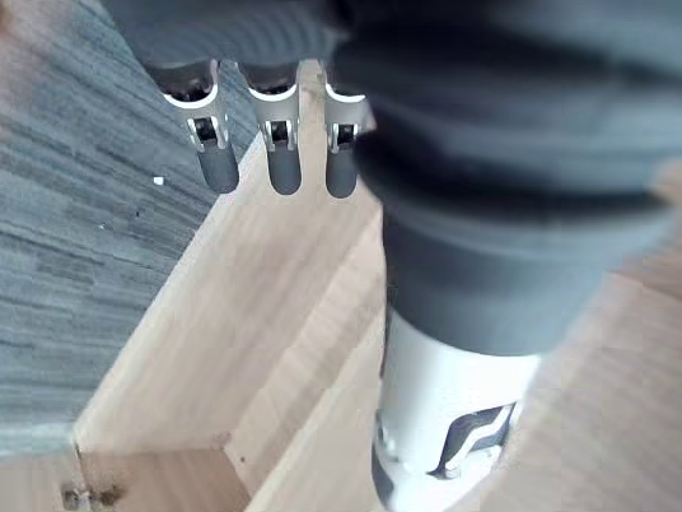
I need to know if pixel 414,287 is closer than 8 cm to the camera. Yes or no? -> yes
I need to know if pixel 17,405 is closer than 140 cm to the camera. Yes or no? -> yes
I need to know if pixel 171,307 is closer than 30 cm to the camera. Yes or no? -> no
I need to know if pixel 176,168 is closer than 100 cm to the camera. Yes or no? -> yes
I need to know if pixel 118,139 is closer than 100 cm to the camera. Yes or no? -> yes
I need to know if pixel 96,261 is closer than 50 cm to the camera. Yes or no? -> no
